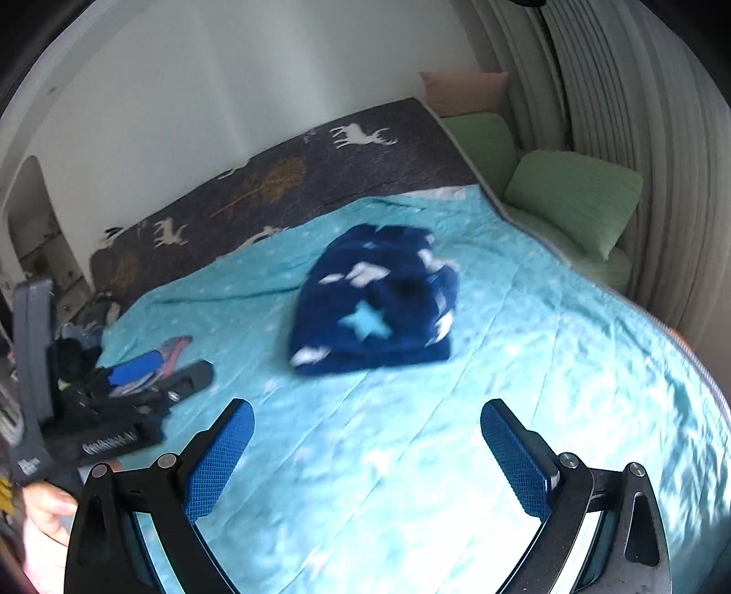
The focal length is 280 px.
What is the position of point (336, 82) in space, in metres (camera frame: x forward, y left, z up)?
(0.866, 0.132, 1.013)

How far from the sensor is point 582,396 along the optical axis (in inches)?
9.20

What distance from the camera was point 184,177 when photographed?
3.272 ft

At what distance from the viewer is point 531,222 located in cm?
71.3

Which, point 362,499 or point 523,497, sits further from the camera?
point 362,499

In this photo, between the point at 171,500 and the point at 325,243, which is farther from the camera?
the point at 325,243

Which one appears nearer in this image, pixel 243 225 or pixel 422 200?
pixel 422 200

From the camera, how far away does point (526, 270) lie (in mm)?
471

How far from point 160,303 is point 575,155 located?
155.3 centimetres

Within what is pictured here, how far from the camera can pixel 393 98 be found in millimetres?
938

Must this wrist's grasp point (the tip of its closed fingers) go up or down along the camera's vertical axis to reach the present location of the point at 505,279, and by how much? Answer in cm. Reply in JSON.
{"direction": "up", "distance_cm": 11.1}

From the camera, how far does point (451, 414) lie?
0.848ft

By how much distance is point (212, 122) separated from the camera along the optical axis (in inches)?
34.60

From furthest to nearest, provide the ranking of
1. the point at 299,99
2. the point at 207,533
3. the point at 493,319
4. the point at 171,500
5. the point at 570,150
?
the point at 299,99 > the point at 570,150 > the point at 493,319 > the point at 207,533 > the point at 171,500

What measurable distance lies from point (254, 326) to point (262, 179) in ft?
2.46

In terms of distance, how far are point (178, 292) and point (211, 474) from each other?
992 mm

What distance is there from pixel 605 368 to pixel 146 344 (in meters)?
1.19

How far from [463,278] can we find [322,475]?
1.310 feet

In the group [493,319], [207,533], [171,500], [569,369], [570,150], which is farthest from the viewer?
[570,150]

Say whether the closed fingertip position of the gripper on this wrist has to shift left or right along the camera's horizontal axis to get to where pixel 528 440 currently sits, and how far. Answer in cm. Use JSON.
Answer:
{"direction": "right", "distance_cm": 5.2}

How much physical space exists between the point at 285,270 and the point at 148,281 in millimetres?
791

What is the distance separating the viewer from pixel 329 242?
0.76 metres

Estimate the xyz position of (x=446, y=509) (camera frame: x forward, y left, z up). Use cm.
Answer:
(18.2, -6.2, -14.9)

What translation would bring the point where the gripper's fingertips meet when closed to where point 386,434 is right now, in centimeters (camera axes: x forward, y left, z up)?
(12.5, -1.7, -7.1)

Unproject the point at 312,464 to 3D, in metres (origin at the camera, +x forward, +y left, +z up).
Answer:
(0.235, 0.051, -0.133)

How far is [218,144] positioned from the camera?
950mm

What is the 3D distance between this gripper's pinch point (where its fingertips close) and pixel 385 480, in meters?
0.13
